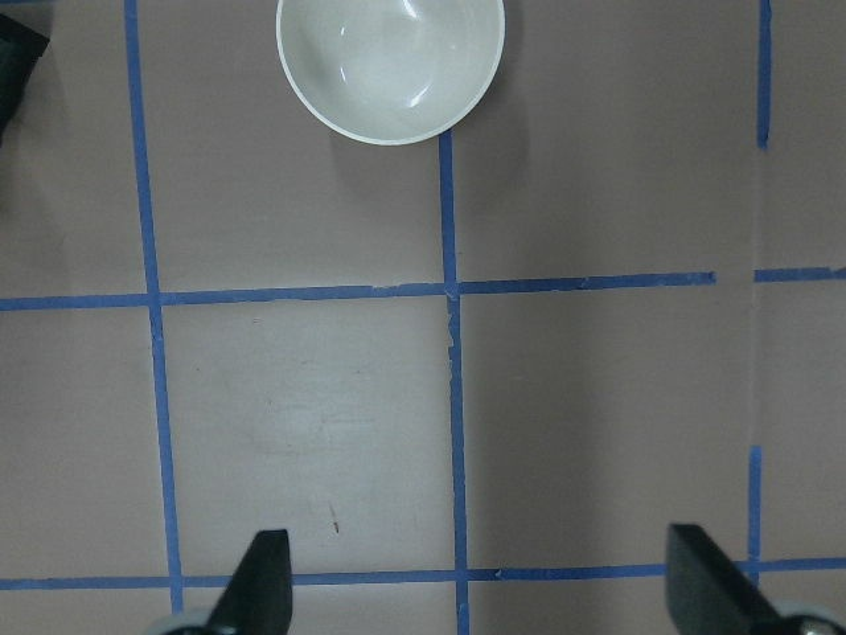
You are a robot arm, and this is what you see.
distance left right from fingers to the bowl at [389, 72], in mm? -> The off-center distance of the bowl at [389, 72] from the gripper centerline is 44 millimetres left.
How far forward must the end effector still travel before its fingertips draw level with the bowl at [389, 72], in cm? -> For the fingertips to be even with the bowl at [389, 72], the arm must advance 33.4 centimetres.
